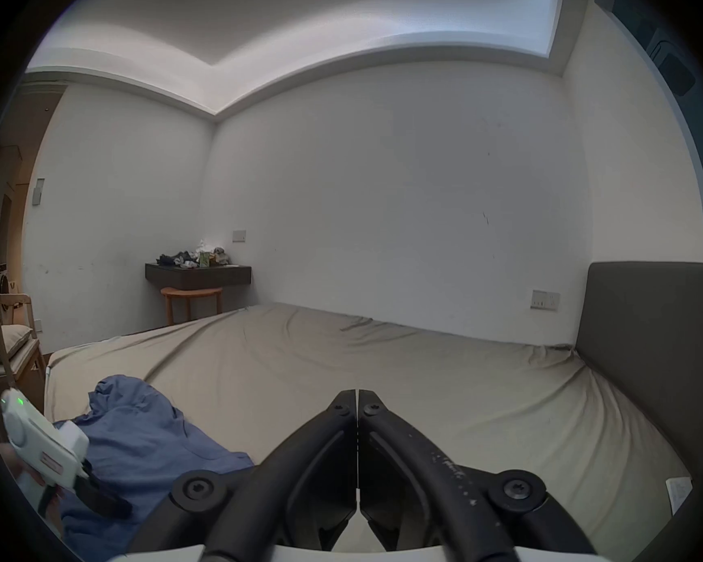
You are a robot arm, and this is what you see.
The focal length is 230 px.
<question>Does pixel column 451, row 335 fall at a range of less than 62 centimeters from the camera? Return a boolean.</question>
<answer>false</answer>
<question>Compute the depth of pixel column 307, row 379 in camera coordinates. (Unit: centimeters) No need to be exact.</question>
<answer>approx. 63 centimeters</answer>
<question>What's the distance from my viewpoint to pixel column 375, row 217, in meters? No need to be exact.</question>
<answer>approx. 1.30 meters</answer>
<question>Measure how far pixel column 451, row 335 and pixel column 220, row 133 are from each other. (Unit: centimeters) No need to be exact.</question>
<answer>approx. 284 centimeters</answer>
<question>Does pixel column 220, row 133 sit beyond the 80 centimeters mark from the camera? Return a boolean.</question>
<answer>true</answer>
